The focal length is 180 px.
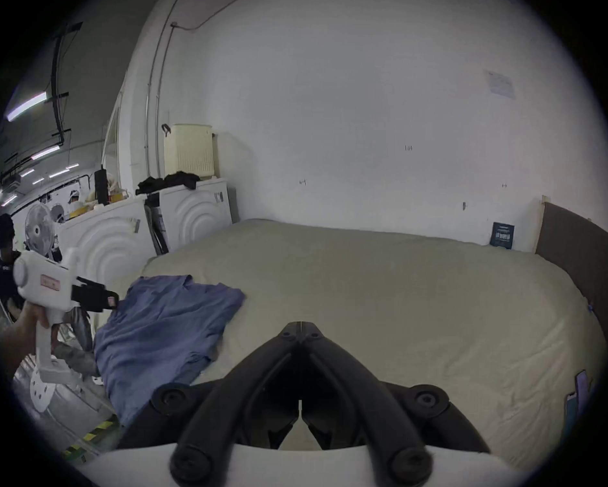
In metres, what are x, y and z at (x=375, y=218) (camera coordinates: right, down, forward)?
(0.410, -0.144, 1.001)

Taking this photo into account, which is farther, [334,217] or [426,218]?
[334,217]

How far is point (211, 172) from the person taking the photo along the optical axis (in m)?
1.32

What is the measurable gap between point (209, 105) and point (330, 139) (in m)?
1.26

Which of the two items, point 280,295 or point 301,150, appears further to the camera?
point 301,150

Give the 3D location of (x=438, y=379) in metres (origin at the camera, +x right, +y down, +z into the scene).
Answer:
(0.228, 0.228, 0.195)

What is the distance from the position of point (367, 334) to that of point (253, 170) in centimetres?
129.6

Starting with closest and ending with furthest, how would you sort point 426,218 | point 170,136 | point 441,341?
point 441,341
point 426,218
point 170,136

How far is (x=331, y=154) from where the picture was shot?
98.7 centimetres

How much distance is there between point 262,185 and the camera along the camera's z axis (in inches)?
50.56

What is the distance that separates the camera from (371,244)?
0.76m

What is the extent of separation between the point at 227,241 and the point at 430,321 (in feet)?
2.99

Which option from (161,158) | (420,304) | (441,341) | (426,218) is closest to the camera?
(441,341)

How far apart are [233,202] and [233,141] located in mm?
514

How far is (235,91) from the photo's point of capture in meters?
1.09

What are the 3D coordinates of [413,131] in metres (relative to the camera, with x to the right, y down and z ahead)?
(0.575, -0.588, 0.733)

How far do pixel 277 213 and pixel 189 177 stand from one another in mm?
665

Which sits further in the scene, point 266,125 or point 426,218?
point 266,125

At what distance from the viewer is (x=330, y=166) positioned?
1.02 meters

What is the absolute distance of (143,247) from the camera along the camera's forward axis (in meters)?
0.74

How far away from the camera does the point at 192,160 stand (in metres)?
1.14

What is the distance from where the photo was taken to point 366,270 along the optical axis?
557 millimetres

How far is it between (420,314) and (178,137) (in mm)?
1637
